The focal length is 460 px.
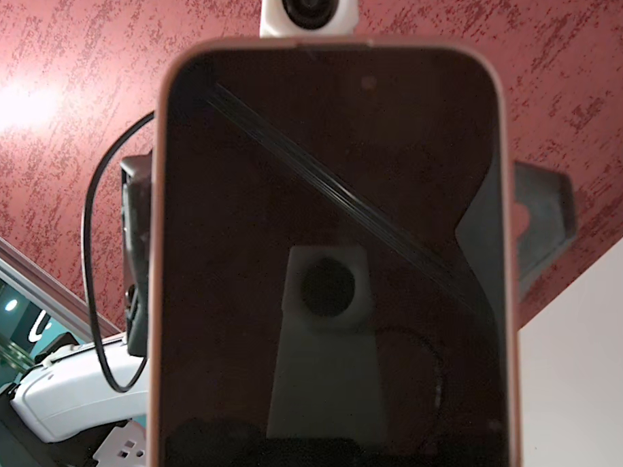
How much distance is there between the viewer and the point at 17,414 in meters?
0.377

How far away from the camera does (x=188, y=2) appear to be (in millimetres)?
582

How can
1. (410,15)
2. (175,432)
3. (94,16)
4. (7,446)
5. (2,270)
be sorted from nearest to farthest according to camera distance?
(175,432)
(7,446)
(410,15)
(94,16)
(2,270)

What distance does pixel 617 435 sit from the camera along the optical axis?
358 millimetres

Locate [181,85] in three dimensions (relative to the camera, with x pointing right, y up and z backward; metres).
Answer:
(-0.027, 0.029, -0.098)

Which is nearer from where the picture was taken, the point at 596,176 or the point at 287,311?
the point at 287,311

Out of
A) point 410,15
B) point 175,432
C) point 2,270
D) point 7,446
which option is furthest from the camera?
point 2,270

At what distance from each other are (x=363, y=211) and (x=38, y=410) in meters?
0.386

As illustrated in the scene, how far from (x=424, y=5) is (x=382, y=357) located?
0.536 metres

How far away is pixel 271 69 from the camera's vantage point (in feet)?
0.322

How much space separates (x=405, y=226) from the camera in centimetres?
9.3

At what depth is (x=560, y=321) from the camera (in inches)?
19.97

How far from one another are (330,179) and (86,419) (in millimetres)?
356

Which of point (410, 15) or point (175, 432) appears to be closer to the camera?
point (175, 432)

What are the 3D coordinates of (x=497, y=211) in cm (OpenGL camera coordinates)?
(3.8, 0.4, -9.3)

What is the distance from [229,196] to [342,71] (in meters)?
0.034

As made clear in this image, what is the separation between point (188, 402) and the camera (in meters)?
0.089

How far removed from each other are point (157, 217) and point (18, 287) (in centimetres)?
76.8

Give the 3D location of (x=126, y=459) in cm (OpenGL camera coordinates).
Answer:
(-15.9, -18.2, -39.2)

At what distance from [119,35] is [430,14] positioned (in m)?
0.392

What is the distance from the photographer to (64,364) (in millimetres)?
358

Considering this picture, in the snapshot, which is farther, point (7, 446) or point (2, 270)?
point (2, 270)

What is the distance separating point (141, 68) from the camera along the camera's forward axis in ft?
2.024
